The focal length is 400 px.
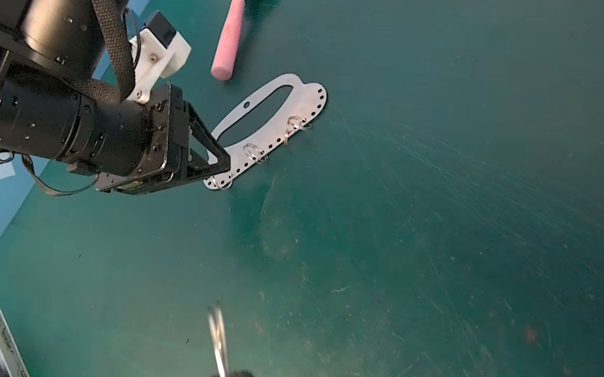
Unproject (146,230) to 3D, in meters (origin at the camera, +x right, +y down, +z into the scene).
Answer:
(-0.175, 0.044, 0.427)

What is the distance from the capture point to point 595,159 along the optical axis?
27.4 cm

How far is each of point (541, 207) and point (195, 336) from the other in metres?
0.268

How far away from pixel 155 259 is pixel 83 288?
0.374ft

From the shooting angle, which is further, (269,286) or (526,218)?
(269,286)

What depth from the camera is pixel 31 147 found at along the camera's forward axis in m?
0.215

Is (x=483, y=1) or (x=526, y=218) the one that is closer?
(x=526, y=218)

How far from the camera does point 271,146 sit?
393 mm

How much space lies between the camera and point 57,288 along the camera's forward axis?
18.15 inches

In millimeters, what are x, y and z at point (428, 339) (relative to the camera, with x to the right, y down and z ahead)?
(73, 86, 271)

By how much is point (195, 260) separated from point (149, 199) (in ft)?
0.377

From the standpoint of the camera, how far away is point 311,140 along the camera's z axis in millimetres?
375

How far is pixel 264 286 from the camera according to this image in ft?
1.101

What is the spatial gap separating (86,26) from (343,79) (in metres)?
0.242

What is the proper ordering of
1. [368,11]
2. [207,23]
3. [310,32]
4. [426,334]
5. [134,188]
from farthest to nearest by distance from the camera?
1. [207,23]
2. [310,32]
3. [368,11]
4. [134,188]
5. [426,334]

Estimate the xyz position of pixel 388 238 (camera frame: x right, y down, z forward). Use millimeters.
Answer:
(59, 32, 307)

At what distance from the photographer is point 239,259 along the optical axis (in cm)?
35.8

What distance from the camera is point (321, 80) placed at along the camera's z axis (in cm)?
40.1

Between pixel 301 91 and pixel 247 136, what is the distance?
6.9 cm

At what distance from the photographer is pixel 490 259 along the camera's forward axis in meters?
0.275

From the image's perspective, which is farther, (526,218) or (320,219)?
(320,219)

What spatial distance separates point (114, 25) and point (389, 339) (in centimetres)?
25.1

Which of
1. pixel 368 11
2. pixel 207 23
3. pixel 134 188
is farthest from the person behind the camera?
pixel 207 23
